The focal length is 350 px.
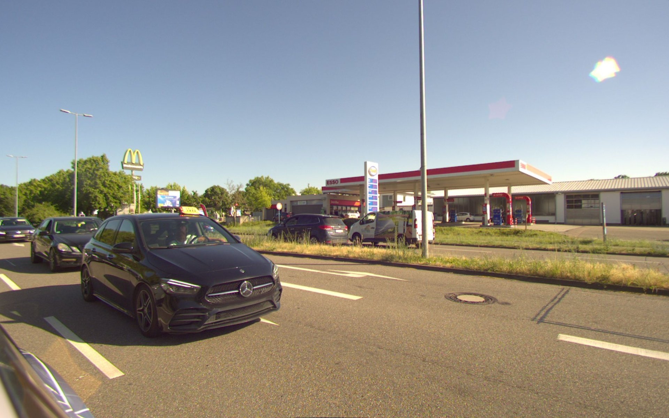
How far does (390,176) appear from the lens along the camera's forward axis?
3941cm

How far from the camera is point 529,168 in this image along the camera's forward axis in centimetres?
3330

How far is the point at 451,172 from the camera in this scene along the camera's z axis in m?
34.8

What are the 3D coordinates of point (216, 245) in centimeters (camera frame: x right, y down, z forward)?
(-172, 55, 530)

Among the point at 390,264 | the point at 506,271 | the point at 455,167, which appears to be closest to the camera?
the point at 506,271

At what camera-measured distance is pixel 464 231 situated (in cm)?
3044

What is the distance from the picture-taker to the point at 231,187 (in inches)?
1831

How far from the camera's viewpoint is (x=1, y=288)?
734cm

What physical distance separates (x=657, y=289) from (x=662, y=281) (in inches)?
11.4

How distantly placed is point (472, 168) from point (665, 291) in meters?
28.8

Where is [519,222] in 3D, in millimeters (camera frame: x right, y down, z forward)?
(22756, 1748, 41522)

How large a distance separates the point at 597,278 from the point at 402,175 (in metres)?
31.9

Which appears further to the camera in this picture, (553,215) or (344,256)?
(553,215)

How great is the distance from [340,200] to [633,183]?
40104mm

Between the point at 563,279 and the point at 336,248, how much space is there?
6.42 meters

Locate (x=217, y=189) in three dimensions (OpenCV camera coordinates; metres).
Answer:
(-23.32, -3.76, 72.26)

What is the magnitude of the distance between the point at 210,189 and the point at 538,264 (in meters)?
72.1

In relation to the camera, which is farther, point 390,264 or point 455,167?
point 455,167

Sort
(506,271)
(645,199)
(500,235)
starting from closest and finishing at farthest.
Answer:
(506,271) < (500,235) < (645,199)

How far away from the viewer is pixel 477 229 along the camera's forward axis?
30.7 metres

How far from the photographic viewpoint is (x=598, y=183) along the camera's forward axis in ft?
164

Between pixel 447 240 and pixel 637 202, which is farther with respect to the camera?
pixel 637 202

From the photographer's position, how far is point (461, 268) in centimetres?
860
